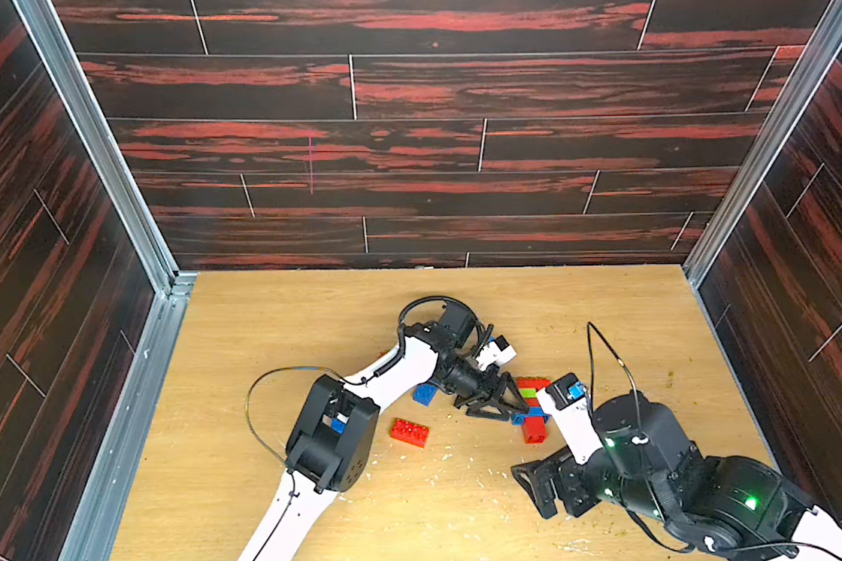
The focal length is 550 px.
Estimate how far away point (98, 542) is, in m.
0.88
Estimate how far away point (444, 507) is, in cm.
90.7
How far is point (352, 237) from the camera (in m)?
1.18
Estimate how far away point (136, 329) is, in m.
1.16
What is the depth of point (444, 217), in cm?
113.9
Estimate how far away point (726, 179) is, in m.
1.06
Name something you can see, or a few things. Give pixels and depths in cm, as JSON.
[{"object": "red long lego", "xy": [403, 430], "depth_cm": 96.7}]
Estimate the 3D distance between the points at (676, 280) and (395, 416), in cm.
71.4
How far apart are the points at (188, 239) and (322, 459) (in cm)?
71.8
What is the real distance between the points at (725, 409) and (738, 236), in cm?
35.2
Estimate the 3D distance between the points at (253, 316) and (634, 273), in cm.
84.4
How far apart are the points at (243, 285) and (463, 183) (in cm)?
53.3
